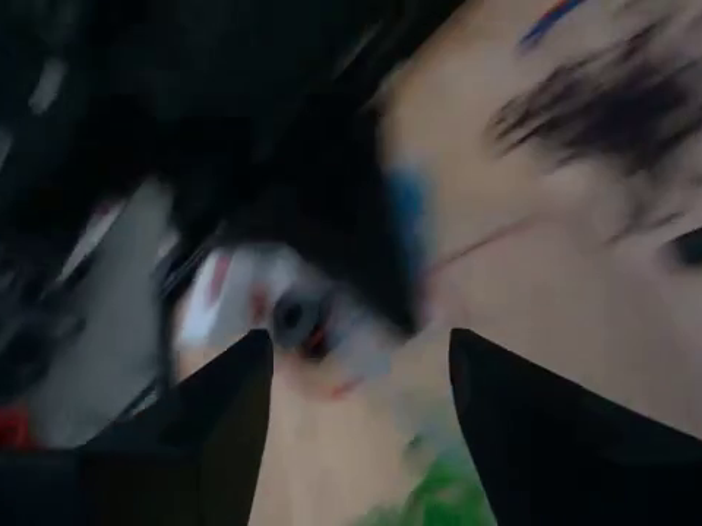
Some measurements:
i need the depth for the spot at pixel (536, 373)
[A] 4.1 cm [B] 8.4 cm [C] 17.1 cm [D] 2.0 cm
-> [B]
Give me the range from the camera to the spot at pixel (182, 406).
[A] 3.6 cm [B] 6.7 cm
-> [B]
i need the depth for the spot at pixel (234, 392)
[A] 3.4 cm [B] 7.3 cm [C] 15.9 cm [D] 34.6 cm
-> [B]
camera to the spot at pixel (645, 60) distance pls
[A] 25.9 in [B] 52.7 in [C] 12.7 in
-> [C]
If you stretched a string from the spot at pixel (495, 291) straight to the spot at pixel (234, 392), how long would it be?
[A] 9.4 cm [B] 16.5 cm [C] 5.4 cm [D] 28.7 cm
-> [D]
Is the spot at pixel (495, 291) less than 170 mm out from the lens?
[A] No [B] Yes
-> [A]
